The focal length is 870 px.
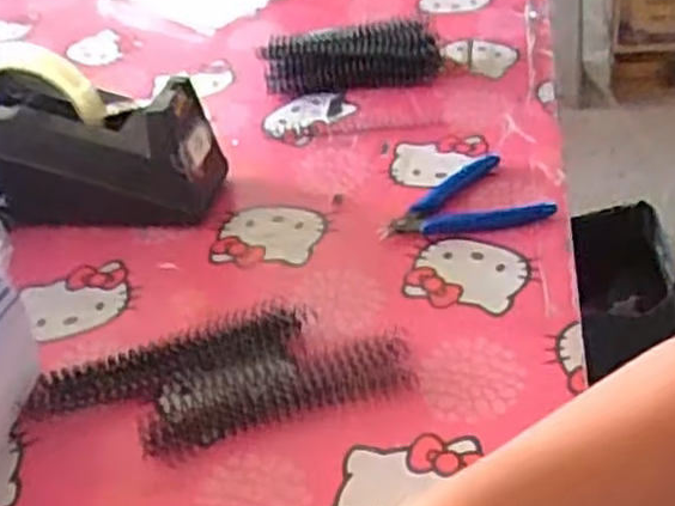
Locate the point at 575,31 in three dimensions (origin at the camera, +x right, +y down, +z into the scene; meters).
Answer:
(0.700, -0.652, 2.544)

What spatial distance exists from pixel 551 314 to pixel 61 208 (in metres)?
0.37

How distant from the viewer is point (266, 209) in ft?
2.19

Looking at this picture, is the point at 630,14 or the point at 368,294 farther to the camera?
the point at 630,14

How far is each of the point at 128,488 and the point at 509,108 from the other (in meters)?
0.45

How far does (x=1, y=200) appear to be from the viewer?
2.213ft

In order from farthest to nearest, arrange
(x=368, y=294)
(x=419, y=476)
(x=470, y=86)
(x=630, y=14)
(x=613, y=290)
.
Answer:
(x=630, y=14)
(x=613, y=290)
(x=470, y=86)
(x=368, y=294)
(x=419, y=476)

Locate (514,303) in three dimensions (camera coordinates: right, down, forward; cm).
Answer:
(11.3, 3.2, 54.5)

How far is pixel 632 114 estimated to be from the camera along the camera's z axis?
7.129 ft

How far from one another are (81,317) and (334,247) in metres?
0.18

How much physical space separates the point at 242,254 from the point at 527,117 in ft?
0.90

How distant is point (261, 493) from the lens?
1.496ft

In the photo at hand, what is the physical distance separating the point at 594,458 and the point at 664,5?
2.08 metres

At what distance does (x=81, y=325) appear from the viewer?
0.59 metres

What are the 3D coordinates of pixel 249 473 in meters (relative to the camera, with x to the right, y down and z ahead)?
(-0.047, 0.119, 0.468)

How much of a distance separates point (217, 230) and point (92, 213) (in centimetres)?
9.6

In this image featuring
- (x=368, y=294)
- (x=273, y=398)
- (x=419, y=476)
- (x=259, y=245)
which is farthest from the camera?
(x=259, y=245)

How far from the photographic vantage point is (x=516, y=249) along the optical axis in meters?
0.58

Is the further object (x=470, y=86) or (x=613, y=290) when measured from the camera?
(x=613, y=290)

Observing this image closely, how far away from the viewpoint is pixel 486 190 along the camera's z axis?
2.096 feet

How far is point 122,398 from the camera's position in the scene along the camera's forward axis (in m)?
0.52

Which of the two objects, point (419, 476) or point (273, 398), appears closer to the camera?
point (419, 476)

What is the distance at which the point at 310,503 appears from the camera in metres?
0.45
